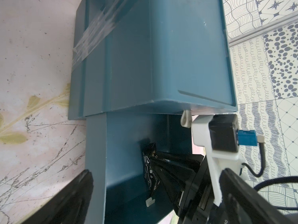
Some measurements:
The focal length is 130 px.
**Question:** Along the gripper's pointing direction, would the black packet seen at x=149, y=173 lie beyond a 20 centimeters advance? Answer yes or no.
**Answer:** no

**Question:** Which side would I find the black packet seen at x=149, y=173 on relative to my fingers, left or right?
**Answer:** left

